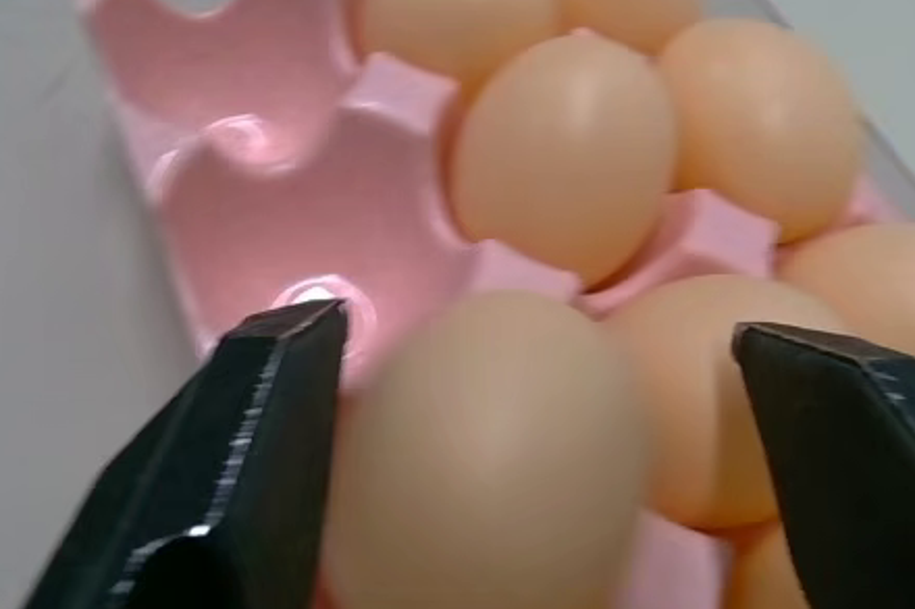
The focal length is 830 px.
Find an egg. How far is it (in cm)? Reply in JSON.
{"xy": [498, 443], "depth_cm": 9.1}
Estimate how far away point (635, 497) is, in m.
0.101
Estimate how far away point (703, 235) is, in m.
0.144
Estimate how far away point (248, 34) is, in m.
0.158
